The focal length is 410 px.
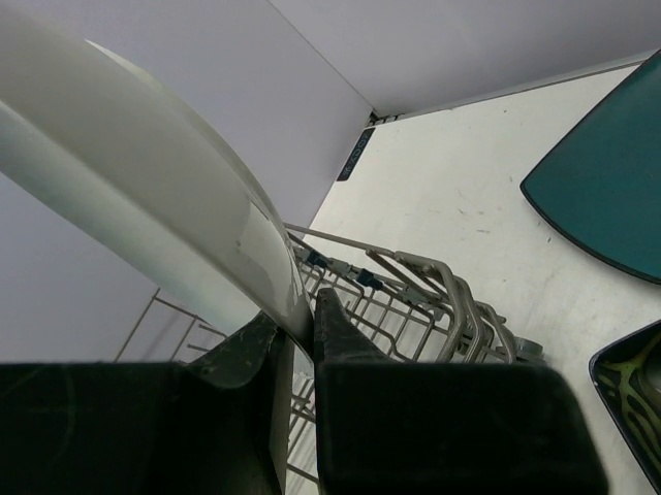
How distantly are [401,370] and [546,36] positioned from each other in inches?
21.44

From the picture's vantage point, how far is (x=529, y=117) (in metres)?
0.445

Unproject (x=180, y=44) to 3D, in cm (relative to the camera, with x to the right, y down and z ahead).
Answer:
(-19.6, -28.4, 55.2)

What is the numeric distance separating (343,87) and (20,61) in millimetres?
680

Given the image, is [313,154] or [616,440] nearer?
[616,440]

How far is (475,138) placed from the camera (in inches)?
19.36

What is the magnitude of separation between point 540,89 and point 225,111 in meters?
0.416

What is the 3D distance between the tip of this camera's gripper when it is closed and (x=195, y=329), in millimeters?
502

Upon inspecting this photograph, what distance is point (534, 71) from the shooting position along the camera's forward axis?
496mm

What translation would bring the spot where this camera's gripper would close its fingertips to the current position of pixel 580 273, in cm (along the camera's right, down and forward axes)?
(21.1, 0.1, 17.0)

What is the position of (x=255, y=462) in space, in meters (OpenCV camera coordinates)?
(-0.011, 0.035, 0.067)

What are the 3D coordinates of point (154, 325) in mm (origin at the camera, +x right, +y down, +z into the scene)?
(-240, 106, 576)

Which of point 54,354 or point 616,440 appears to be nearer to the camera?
point 616,440

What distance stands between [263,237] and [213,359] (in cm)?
3.2

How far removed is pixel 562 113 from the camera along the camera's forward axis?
16.22 inches

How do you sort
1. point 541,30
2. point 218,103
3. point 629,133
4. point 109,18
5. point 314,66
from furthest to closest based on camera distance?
point 314,66 → point 218,103 → point 109,18 → point 541,30 → point 629,133

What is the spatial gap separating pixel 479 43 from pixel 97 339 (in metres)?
0.627

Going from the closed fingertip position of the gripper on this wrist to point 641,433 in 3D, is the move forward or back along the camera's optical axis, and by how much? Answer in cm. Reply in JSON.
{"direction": "forward", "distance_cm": 8.1}

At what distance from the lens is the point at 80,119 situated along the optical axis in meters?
0.073

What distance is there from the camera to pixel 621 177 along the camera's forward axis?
320 millimetres

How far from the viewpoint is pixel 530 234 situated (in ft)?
1.214

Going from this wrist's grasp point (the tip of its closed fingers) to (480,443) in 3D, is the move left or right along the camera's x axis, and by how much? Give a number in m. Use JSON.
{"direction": "right", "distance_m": 0.017}

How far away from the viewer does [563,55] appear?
460mm

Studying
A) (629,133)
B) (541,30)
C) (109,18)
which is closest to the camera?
(629,133)

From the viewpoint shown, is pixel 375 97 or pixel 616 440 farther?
pixel 375 97

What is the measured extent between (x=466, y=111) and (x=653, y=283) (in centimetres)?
34.0

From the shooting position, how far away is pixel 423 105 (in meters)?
0.656
